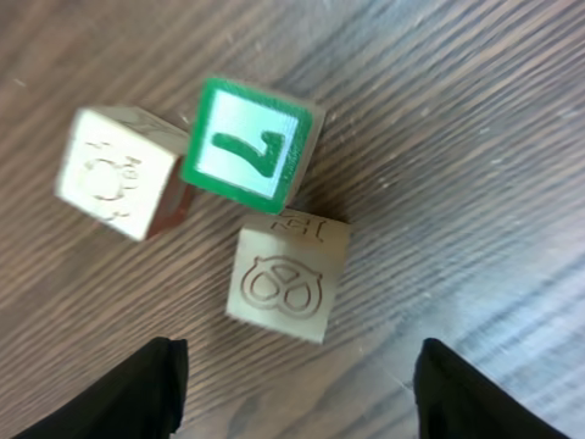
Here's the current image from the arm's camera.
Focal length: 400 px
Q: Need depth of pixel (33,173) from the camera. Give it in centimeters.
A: 15.2 centimeters
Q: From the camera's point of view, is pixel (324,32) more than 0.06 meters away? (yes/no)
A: Yes
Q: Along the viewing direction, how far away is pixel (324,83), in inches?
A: 4.9 inches
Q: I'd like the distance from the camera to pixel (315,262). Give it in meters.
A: 0.109 meters
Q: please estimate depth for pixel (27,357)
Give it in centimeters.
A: 18.0 centimeters
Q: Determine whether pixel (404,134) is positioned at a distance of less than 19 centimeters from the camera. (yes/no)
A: Yes
